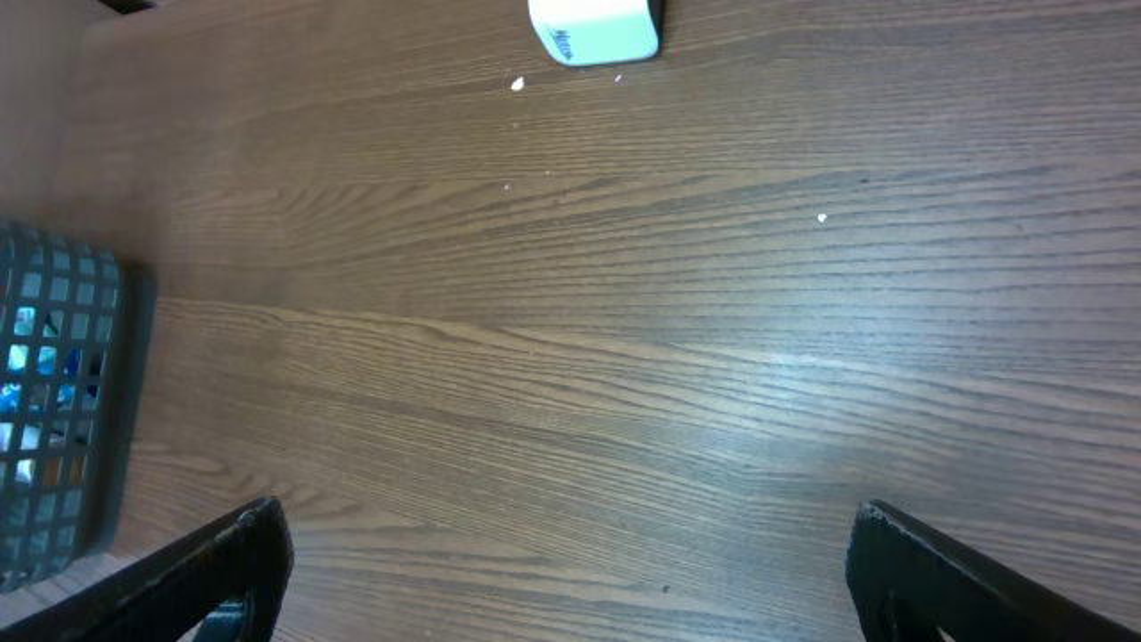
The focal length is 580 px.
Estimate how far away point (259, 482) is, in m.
0.554
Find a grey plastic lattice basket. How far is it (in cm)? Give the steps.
Position in the image: (77, 309)
Endpoints: (76, 243), (76, 557)
Apparent size = 557 - 243 = 314 px
Actual size ≈ 32.9 cm
Distance = focal length · actual size / apparent size = 580 · 32.9 / 314 = 60.8 cm
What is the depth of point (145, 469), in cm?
63.1
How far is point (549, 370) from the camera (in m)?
0.438
